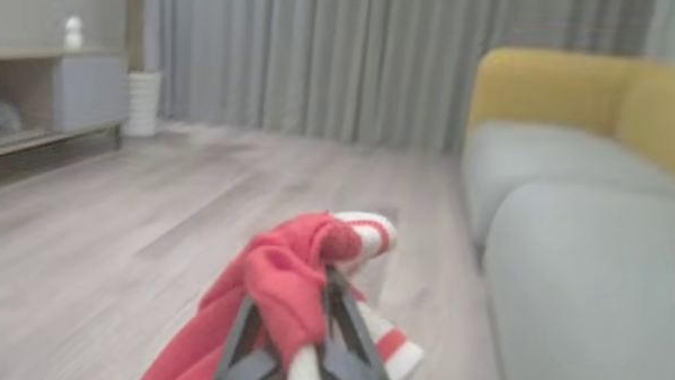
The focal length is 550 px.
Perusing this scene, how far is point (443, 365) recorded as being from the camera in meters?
1.191

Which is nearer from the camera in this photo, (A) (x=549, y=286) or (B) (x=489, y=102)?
(A) (x=549, y=286)

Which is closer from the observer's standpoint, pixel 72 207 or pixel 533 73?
pixel 72 207

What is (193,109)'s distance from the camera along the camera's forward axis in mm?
3793

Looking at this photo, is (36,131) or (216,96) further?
(216,96)

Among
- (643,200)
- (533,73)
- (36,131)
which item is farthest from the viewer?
(533,73)

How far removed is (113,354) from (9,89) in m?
1.700

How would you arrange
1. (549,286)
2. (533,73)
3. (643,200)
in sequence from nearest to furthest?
(549,286), (643,200), (533,73)

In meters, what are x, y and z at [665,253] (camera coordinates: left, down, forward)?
(-0.538, 0.106, 0.921)

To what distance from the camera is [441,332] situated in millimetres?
1337

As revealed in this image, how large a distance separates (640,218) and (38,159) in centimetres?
241.9

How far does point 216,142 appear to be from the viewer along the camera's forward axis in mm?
3244

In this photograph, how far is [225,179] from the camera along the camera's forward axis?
2.477 metres

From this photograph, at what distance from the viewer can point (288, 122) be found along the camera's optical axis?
371.8cm

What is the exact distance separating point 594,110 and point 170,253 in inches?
77.12

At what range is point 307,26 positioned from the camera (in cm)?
357.1

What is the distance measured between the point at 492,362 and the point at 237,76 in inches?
114.55

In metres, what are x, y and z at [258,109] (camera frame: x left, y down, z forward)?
(0.534, -0.541, 3.729)

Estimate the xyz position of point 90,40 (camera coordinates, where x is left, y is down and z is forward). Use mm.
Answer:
(1354, -819, 2984)

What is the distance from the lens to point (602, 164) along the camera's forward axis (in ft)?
5.573

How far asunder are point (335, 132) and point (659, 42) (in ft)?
6.134

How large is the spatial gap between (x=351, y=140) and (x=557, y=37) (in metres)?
1.355

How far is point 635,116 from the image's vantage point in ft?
7.587
